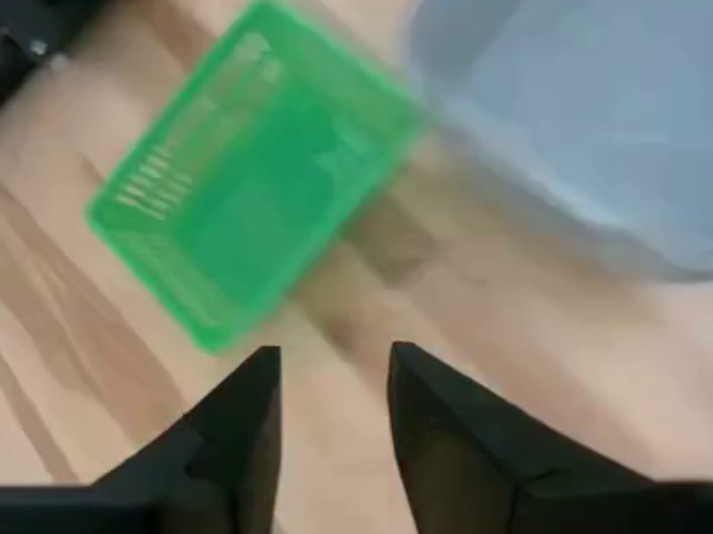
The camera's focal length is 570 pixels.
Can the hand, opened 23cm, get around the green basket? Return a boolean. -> True
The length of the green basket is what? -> 15.3cm.
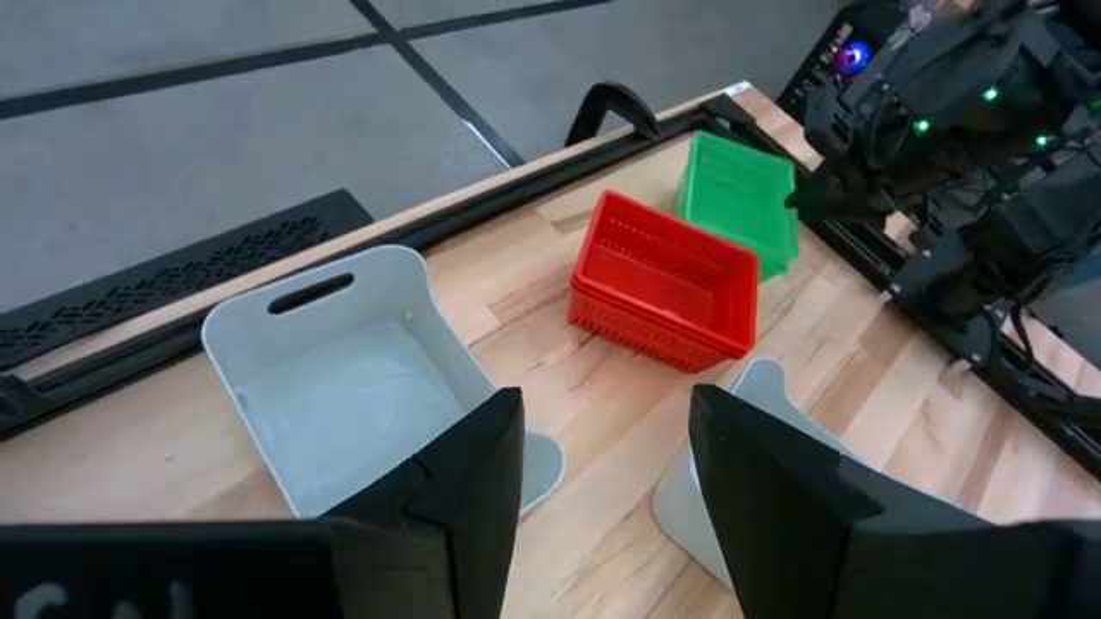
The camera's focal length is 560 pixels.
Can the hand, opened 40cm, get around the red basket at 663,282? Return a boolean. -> True
